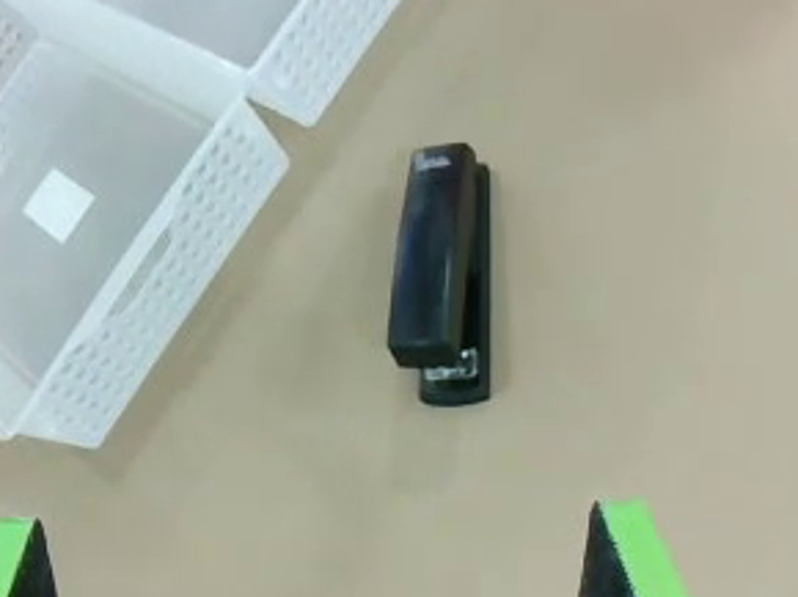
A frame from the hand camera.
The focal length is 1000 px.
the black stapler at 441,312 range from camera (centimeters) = 41.1
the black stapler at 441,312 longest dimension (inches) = 4.7
